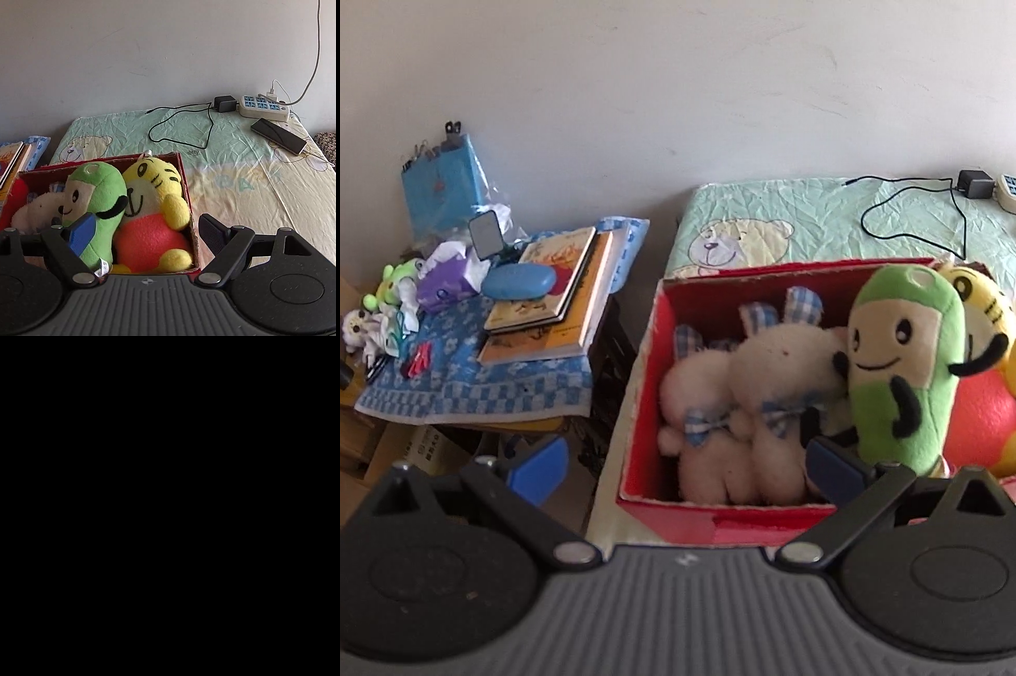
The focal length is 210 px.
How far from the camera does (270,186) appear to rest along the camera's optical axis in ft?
1.418

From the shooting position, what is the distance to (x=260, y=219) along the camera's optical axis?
37.7cm

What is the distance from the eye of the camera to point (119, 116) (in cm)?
68.8

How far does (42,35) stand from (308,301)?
0.768m

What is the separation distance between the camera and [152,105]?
0.701 meters

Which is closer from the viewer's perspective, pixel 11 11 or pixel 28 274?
pixel 28 274

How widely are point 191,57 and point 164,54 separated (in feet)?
0.281

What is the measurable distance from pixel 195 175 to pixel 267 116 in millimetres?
333

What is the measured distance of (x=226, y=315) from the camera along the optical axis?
43 mm

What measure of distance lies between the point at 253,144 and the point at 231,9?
40.8 centimetres

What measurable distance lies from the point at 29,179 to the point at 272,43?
0.770m

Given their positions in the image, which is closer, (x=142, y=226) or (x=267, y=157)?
(x=142, y=226)

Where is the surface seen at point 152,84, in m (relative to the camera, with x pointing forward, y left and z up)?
(0.652, 0.046, 0.267)

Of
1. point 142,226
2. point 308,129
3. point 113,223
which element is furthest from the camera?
point 308,129

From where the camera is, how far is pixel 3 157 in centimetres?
54.4

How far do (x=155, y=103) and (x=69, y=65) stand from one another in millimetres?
314

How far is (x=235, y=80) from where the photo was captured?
0.652m

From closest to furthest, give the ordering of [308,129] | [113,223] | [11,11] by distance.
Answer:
[113,223], [11,11], [308,129]

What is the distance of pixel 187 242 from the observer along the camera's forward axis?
0.788ft

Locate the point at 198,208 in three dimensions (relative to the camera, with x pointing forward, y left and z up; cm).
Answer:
(41.0, -5.9, -7.8)

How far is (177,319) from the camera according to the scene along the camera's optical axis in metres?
0.042

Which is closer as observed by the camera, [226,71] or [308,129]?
[226,71]

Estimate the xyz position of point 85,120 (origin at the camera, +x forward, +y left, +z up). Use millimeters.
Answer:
(696, 286, 166)
